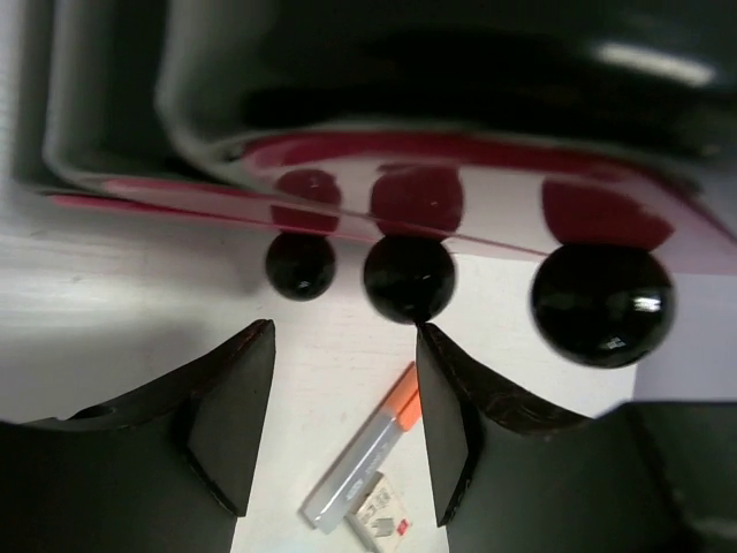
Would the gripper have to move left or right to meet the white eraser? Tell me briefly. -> For the white eraser, it's right.
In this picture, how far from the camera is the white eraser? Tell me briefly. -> It's roughly 26.9 centimeters from the lens.
